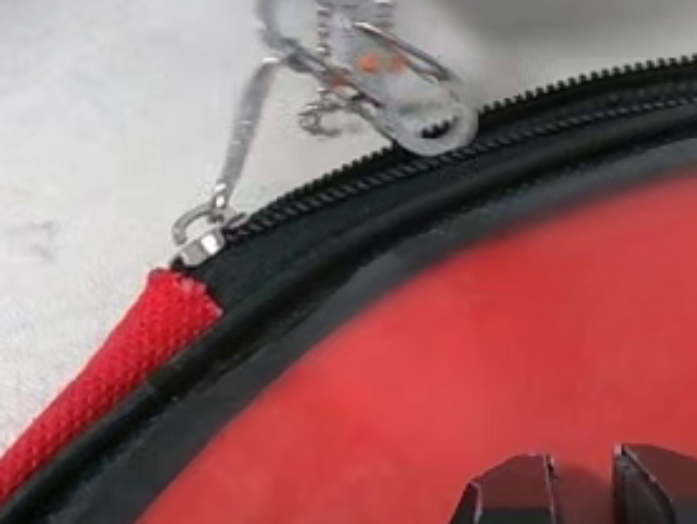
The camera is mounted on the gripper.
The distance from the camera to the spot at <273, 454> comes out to 106 millimeters.
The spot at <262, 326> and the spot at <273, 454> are 15 millimeters apart.
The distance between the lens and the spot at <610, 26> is 150 millimeters.
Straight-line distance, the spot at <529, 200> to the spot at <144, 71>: 67 millimeters.
